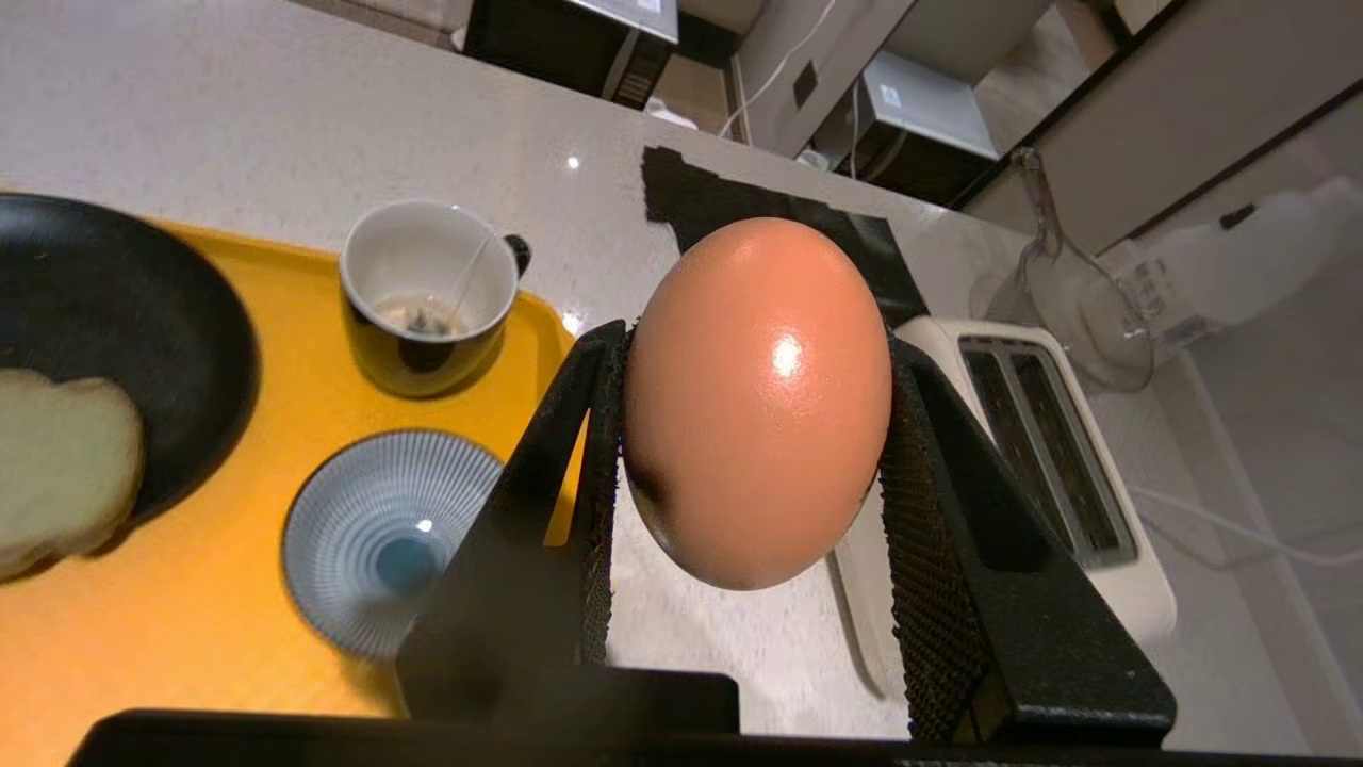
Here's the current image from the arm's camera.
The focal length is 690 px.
Can you tell how far the brown egg is from the camera? In m, please.
About 0.100 m.
Planning a pinch grasp on the brown egg: how wide is it? In m, please.
About 0.042 m.
Report the depth value at the blue-striped bowl. In m, please.
About 0.336 m.
Determine the length of the brown egg. In m, please.
About 0.061 m.
